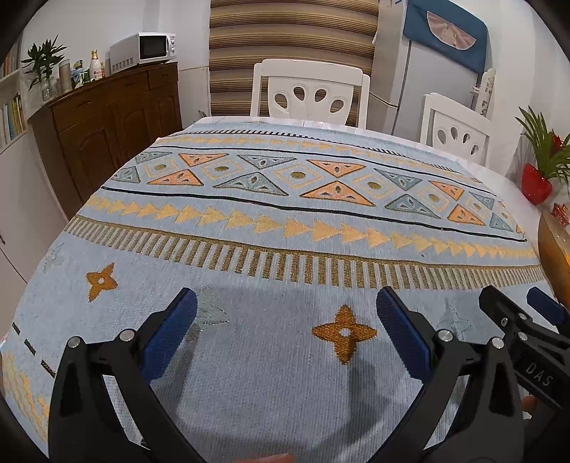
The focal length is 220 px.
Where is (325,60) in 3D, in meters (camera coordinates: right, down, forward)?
(0.305, -1.269, 1.289)

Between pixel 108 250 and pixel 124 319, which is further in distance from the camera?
pixel 108 250

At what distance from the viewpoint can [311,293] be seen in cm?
15.4

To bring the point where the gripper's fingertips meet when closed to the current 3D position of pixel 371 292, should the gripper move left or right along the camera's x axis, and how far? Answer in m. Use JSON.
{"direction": "right", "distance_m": 0.067}

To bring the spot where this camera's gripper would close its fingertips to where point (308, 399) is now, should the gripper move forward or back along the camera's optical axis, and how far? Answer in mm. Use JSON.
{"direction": "back", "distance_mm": 32}

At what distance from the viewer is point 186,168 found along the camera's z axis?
0.900 feet

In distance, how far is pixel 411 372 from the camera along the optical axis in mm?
63

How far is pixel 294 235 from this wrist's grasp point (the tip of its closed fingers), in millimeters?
72

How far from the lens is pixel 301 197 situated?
0.239m

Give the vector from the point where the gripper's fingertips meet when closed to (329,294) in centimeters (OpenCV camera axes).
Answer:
(3.3, 1.4, 2.4)

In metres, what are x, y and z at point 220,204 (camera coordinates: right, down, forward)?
(-0.066, -0.025, 0.220)

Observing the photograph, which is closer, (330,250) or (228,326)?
(228,326)

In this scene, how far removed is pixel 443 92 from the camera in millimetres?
774

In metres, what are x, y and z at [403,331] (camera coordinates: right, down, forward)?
(0.052, 0.045, 0.078)

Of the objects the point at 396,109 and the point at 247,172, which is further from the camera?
the point at 396,109

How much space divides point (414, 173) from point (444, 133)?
494 mm

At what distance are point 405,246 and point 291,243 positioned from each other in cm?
11.4

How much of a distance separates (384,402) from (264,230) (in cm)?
16.8

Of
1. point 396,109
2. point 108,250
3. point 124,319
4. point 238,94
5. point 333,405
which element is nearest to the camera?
point 333,405

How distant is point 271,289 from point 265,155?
215 millimetres

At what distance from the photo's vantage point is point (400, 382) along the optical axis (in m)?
0.102

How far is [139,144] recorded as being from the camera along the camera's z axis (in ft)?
3.630

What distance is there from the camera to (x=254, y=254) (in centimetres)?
17.7

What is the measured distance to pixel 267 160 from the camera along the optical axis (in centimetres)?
29.6

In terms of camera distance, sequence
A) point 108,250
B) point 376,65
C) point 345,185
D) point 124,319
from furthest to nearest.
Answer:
point 376,65, point 345,185, point 108,250, point 124,319

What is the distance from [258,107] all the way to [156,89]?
3.560 ft

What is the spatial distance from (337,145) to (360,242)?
21.3 centimetres
